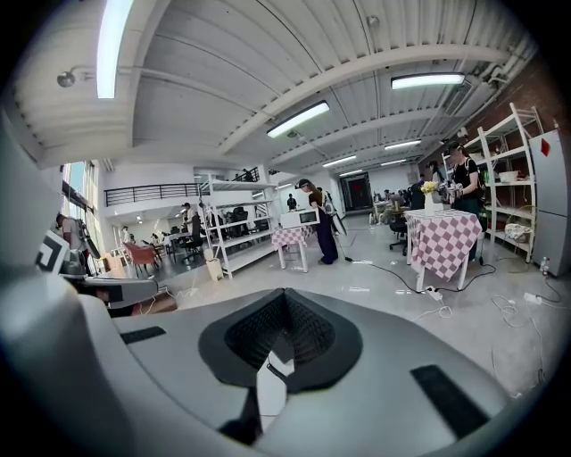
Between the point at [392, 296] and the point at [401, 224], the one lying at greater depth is the point at [401, 224].
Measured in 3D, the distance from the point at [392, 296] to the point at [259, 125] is 3.22 meters.
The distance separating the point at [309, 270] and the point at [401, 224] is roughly 1.89 meters.
